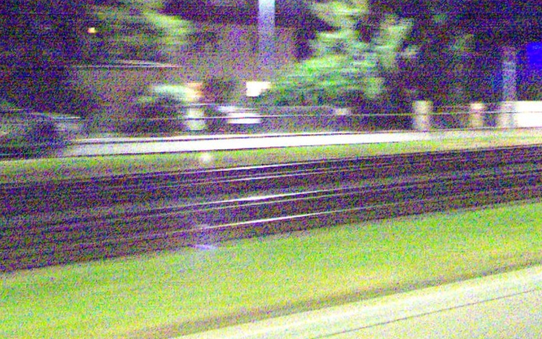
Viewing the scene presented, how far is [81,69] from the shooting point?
21.2 m

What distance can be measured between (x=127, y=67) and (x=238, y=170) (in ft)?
34.9

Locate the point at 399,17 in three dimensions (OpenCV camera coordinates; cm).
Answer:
(489, -557, 2616)

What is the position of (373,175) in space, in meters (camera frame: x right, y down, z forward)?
(1.88, 0.08, 13.01)

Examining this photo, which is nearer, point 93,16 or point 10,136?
point 10,136

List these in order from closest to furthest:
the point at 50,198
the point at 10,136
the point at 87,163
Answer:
the point at 50,198, the point at 87,163, the point at 10,136

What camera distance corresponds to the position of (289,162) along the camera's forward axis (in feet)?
48.2

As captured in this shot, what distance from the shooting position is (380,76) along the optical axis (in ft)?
88.6

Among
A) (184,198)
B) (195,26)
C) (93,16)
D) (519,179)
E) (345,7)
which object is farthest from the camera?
(195,26)

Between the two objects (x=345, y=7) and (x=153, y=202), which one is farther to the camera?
(x=345, y=7)

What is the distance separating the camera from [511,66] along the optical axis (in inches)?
2404

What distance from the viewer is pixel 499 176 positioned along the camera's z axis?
12474 millimetres

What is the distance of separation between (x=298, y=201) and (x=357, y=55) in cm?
1772

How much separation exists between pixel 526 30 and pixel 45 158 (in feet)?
177

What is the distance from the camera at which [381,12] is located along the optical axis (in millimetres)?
26666

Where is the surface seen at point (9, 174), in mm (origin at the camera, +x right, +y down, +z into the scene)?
(-4784, 85, 12486)

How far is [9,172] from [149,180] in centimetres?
306

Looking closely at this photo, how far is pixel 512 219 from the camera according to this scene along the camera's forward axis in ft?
24.2

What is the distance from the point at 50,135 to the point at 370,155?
21.3 feet

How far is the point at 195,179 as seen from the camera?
11.8 metres

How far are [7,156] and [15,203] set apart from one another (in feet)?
12.3

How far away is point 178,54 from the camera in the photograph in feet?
127
